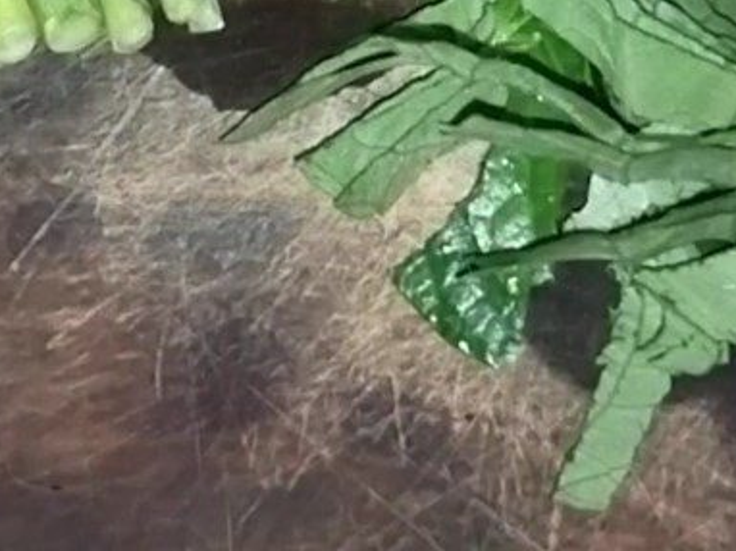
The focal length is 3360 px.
In the real scene, pixel 625,168 and the green herb leaf near 474,234 are separated by 2.3 cm, point to point.
The distance of pixel 735,149 from pixel 315,243 is about 5.5 cm.
The distance between the lens and the green herb leaf near 474,234 is 40.9 cm.
The distance from the camera to pixel 735,149 is 40.2 cm.
The depth of pixel 24,66 is 43.0 cm.
Pixel 625,168 lies at roughly 39.9 cm from the camera.
